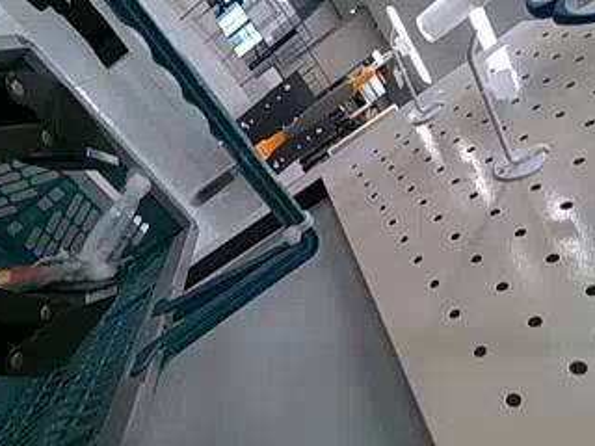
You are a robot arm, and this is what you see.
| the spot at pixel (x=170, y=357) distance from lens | 22 cm |
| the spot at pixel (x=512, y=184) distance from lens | 28 cm |
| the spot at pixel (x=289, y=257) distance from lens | 21 cm |
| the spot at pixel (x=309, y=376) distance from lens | 30 cm |
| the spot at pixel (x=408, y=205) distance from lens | 33 cm |
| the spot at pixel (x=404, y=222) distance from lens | 32 cm |
